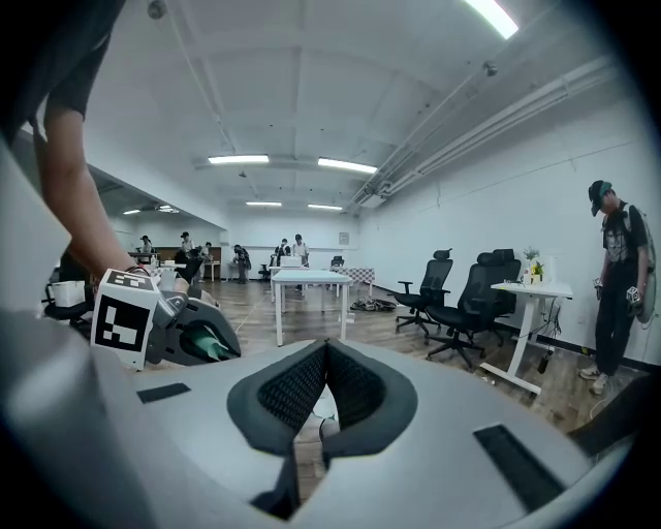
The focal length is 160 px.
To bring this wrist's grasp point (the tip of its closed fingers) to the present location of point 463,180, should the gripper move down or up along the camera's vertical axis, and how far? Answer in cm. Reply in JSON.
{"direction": "up", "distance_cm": 156.3}

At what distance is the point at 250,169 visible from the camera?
12.567ft

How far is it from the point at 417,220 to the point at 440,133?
202.2 centimetres

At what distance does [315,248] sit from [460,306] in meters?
5.541

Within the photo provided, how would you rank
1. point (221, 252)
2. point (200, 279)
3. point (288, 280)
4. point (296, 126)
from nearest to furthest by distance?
point (288, 280), point (296, 126), point (200, 279), point (221, 252)

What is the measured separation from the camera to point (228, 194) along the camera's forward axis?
16.442 ft

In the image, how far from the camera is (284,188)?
5.057m

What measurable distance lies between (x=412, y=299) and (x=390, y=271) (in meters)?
2.681

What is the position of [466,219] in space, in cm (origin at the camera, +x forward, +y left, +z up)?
(215.9, -243.9, 75.3)

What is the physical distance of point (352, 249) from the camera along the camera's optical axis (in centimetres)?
675.8

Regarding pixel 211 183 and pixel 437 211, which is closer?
pixel 437 211

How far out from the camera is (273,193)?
5.355m

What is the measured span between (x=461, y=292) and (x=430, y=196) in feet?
7.123

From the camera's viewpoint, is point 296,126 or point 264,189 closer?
point 296,126

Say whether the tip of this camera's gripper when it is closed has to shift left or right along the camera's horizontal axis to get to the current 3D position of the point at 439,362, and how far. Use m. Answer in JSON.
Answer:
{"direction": "right", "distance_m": 1.059}

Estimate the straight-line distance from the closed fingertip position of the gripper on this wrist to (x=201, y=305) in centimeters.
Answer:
16.9

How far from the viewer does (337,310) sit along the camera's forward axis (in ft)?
9.353

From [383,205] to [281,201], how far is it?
3615mm

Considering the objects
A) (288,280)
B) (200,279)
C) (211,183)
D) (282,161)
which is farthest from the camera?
(200,279)

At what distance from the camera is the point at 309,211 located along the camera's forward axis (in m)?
6.353

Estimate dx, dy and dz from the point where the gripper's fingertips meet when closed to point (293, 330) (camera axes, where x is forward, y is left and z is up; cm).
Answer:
(185.2, 45.0, -85.6)

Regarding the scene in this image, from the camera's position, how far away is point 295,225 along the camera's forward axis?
627.0 cm

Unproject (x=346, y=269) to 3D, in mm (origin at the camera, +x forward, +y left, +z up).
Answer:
(3919, -469, -176)

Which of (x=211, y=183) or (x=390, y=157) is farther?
(x=211, y=183)

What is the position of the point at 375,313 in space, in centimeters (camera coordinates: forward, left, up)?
(266.2, -85.4, -92.7)

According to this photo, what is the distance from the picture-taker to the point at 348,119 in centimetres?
242.7

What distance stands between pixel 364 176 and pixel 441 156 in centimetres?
226.4
